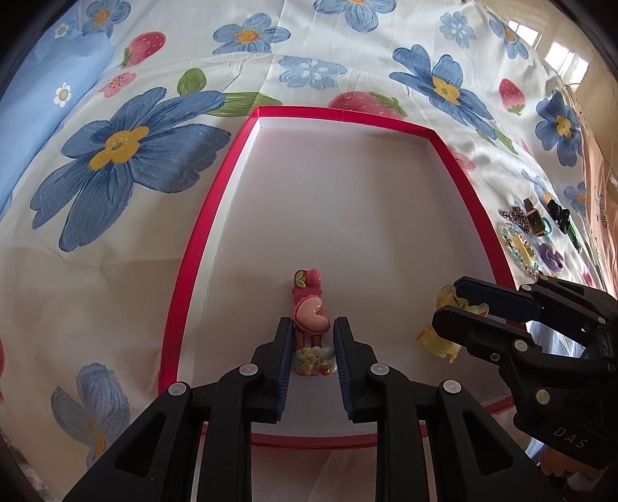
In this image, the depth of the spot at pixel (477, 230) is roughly seventeen centimetres.
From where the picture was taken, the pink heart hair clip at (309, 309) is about twelve centimetres away.
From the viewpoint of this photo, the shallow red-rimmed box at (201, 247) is thirteen centimetres away.
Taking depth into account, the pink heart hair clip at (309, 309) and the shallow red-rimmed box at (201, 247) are eight centimetres apart.
